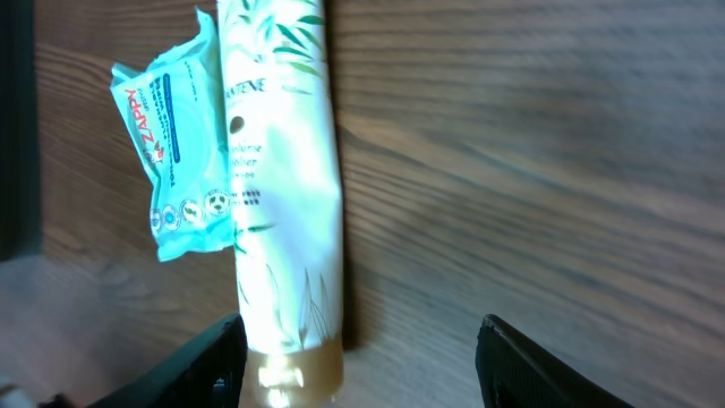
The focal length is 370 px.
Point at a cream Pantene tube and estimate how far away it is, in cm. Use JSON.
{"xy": [283, 152], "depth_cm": 16.0}
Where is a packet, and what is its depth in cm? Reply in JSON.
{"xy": [167, 96], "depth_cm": 19.7}
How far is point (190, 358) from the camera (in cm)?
6.9
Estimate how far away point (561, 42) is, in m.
0.135
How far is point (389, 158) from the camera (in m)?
0.174
